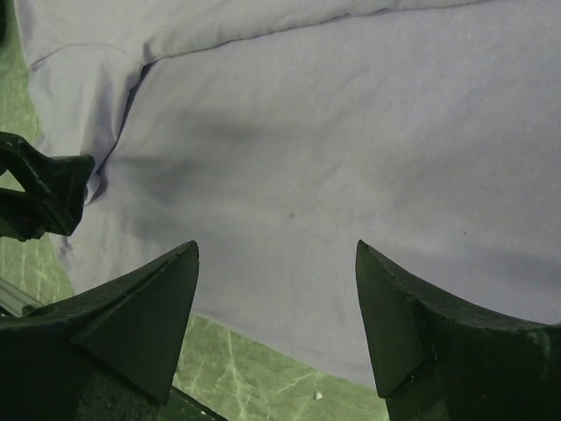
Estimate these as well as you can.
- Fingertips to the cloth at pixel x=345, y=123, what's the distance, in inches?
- ~4.4 in
